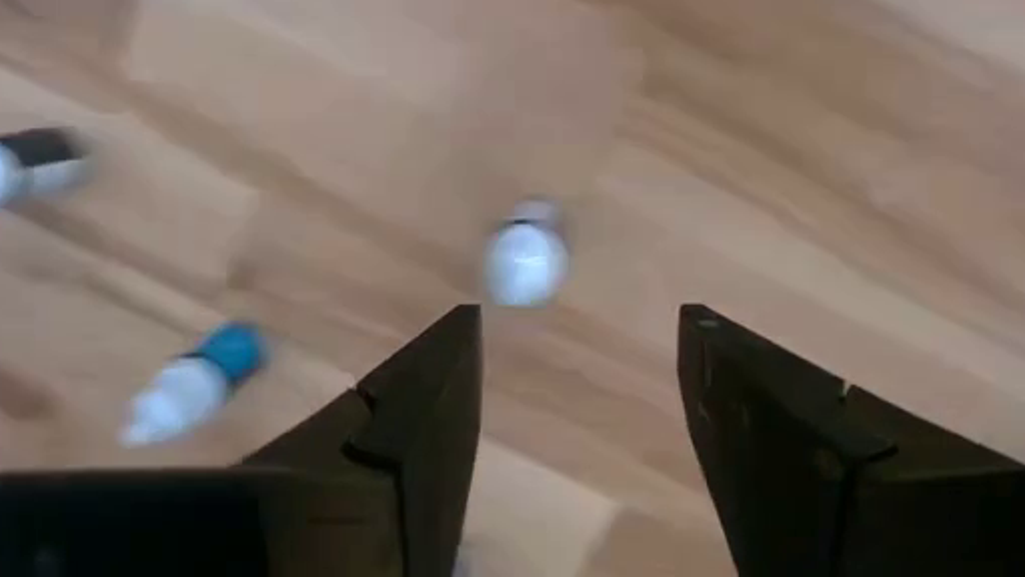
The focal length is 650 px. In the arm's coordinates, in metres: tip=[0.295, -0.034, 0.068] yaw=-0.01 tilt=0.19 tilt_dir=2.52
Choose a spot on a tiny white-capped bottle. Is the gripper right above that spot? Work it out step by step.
Tiny white-capped bottle: pixel (525, 263)
Going straight down, the gripper lands at: (603, 225)
Error right in the image: about -0.017 m
Error up in the image: about -0.001 m
Image right, in the arm's axes = (cos(yaw), sin(yaw)) = (cos(-0.01), sin(-0.01)) = (1.000, -0.010)
Image up, in the arm's axes = (-sin(yaw), cos(yaw)) = (0.010, 1.000)
Move = error right * image right + error up * image up = -0.017 * (1.000, -0.010) + (-0.001) * (0.010, 1.000) = (-0.017, -0.001) m
New position = tip + move = (0.295, -0.034) + (-0.017, -0.001) = (0.278, -0.035) m
Length of the move = sqrt((-0.017)^2 + (-0.001)^2) = 0.017 m
Lined up (within 0.02 m)? 0.017 < 0.02, so yes
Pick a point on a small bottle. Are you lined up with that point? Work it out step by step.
Small bottle: pixel (201, 377)
Going straight down, the gripper lands at: (603, 225)
Error right in the image: about -0.109 m
Error up in the image: about -0.041 m
Image right, in the arm's axes = (cos(yaw), sin(yaw)) = (cos(-0.01), sin(-0.01)) = (1.000, -0.010)
Image up, in the arm's axes = (-sin(yaw), cos(yaw)) = (0.010, 1.000)
Move = error right * image right + error up * image up = -0.109 * (1.000, -0.010) + (-0.041) * (0.010, 1.000) = (-0.109, -0.040) m
New position = tip + move = (0.295, -0.034) + (-0.109, -0.040) = (0.186, -0.074) m
Length of the move = sqrt((-0.109)^2 + (-0.040)^2) = 0.116 m
Lined up (within 0.02 m)? 0.116 >= 0.02, so no
